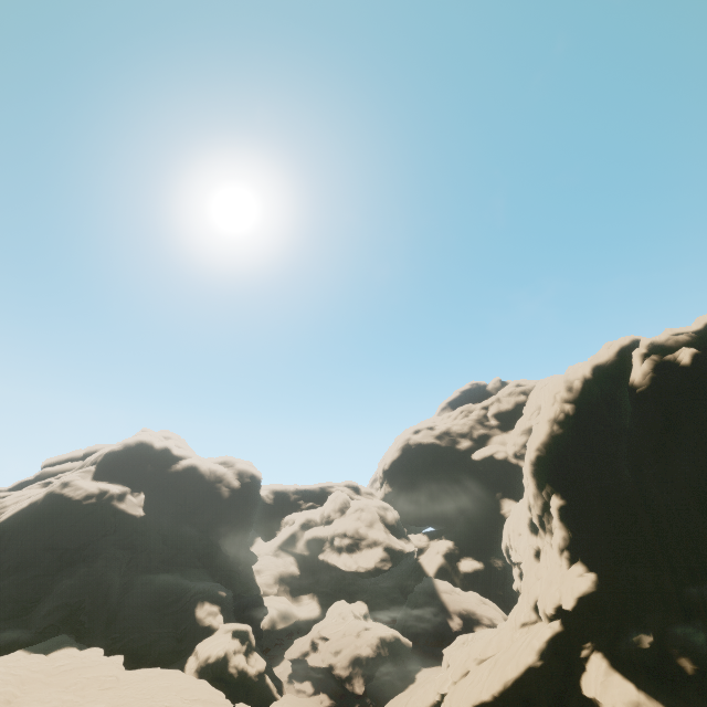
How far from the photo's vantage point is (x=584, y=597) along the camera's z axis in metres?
26.4

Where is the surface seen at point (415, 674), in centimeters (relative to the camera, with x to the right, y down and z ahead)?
(982, 5050, 5562)

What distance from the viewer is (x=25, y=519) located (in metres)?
50.4

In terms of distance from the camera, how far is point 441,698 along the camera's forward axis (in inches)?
1318

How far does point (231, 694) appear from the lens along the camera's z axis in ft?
141

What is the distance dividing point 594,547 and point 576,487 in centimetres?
462

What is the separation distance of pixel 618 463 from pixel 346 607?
185ft

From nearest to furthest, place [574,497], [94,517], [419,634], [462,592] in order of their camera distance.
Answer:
[574,497], [94,517], [419,634], [462,592]

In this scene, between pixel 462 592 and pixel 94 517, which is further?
pixel 462 592

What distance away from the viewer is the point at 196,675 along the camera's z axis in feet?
136

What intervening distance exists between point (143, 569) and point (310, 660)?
2993 centimetres

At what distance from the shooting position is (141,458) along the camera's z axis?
70.4m

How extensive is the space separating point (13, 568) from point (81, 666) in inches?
862

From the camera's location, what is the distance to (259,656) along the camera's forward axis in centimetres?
4644

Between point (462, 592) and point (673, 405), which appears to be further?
point (462, 592)

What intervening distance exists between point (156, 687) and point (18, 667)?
1238cm

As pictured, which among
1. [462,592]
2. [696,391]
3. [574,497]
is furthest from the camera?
[462,592]

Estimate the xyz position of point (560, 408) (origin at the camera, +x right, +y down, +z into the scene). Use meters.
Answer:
(19.15, 5.06, 32.69)

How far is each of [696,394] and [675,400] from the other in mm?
1487

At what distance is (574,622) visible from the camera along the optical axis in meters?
26.7

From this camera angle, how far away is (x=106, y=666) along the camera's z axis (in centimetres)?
3578

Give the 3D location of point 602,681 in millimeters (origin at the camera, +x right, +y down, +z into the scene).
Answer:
(16131, 21210, 22891)

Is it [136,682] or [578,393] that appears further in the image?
[136,682]
